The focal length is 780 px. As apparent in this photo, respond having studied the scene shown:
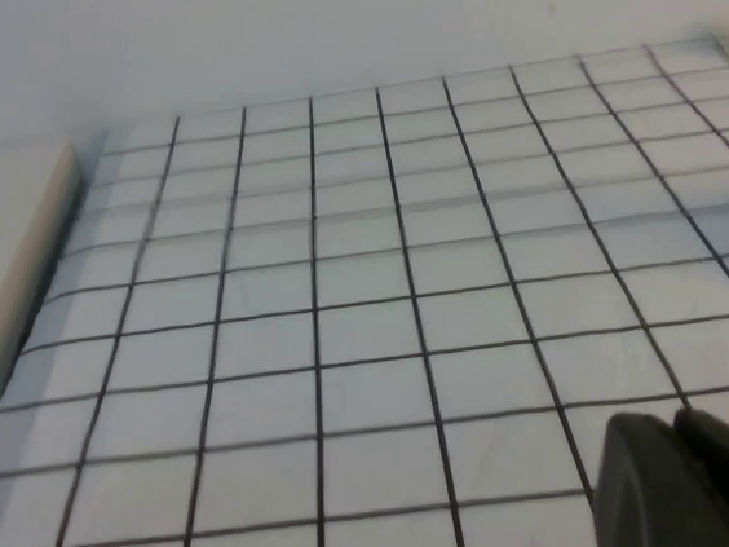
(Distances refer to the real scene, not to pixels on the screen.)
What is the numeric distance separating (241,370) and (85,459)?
7.7 cm

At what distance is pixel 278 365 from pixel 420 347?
0.068 m

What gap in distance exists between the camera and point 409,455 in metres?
0.321

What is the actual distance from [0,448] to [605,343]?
27.4 centimetres

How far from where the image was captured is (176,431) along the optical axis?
34.6cm

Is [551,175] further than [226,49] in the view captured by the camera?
No

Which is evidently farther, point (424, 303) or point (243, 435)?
point (424, 303)

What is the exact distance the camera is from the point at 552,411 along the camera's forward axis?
0.332 m

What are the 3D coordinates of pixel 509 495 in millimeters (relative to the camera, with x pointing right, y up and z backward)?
(55, -85, -302)

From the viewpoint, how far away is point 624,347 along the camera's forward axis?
0.357m

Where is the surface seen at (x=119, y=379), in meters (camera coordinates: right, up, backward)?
(-0.117, -0.051, -0.376)

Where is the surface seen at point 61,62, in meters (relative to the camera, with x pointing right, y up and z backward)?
(-0.217, 0.151, -0.567)

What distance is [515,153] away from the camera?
503 mm

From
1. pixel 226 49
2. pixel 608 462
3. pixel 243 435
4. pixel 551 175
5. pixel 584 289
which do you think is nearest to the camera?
pixel 608 462

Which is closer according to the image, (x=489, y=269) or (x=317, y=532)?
(x=317, y=532)

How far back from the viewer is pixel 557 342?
1.194ft

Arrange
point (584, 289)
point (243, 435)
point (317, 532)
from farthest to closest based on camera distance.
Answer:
point (584, 289), point (243, 435), point (317, 532)

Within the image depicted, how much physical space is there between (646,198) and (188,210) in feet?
0.901

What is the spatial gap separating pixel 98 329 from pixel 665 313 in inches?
11.06

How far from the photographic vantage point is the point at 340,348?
37.7cm

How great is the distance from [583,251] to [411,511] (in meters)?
0.182

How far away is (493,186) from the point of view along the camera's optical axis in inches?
18.73

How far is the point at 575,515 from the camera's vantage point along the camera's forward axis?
292 mm
